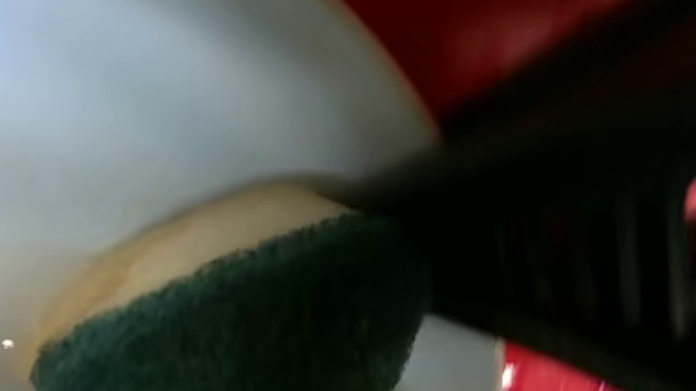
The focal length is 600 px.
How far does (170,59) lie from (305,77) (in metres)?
0.02

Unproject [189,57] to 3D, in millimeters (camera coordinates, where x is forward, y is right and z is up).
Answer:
(70, -19, 16)

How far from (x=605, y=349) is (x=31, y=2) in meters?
0.08

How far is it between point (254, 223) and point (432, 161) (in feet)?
0.08

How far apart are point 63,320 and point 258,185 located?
1.18 inches

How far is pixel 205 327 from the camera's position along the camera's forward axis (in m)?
0.07

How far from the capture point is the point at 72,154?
6.7 centimetres

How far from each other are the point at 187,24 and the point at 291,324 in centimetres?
3.7

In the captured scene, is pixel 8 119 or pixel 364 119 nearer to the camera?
pixel 8 119

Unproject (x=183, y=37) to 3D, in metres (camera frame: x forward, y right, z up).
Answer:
(0.070, -0.019, 0.018)

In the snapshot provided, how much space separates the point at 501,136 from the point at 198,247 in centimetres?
3.8

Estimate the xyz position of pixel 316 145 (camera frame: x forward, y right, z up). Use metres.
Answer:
(0.081, -0.004, 0.007)

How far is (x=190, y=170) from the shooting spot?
74mm

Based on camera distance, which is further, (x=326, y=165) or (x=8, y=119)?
(x=326, y=165)

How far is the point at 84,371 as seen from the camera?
0.07 meters

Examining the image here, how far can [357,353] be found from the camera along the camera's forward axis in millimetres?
72

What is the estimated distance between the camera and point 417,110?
3.33 inches

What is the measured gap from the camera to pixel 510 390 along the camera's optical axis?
0.429ft

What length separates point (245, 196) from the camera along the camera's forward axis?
0.08 meters

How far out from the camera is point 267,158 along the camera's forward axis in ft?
0.26
